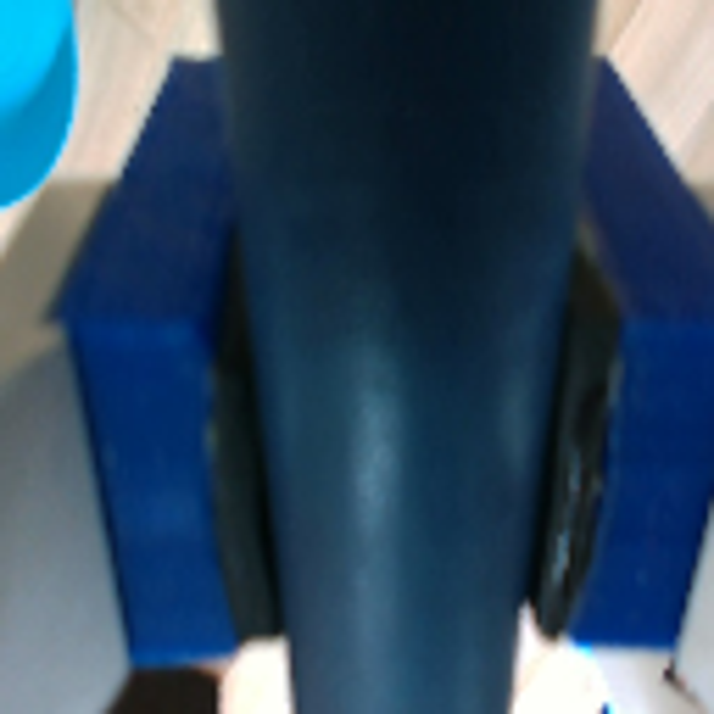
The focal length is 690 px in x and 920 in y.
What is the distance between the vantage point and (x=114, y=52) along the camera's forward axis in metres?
0.36

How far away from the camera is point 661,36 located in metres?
0.39

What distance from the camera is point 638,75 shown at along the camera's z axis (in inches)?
15.48

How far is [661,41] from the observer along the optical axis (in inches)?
15.21

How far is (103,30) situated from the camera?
1.185 ft
